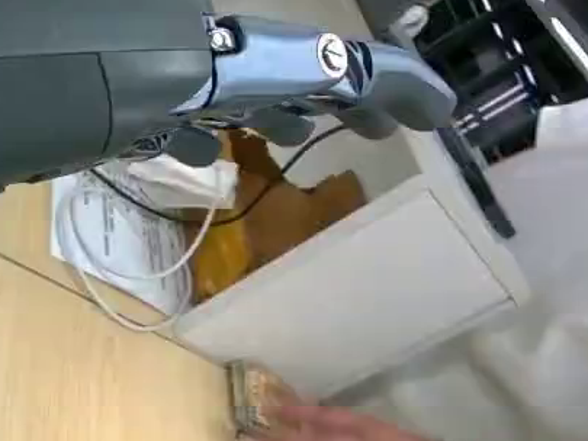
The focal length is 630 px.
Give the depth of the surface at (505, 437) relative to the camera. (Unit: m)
Around 0.587 meters.
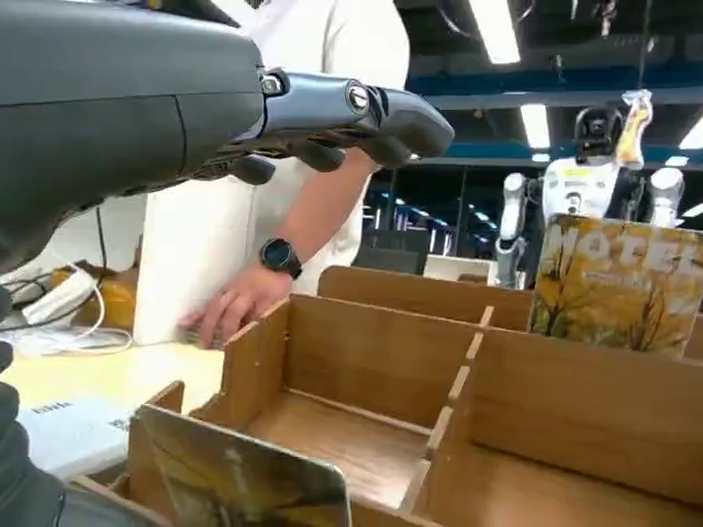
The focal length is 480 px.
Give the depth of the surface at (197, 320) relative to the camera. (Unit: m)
Around 0.653 meters.
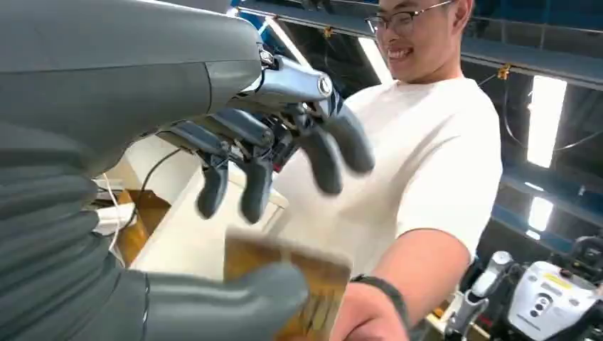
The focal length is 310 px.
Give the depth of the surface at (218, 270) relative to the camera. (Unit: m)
Around 0.567 meters.
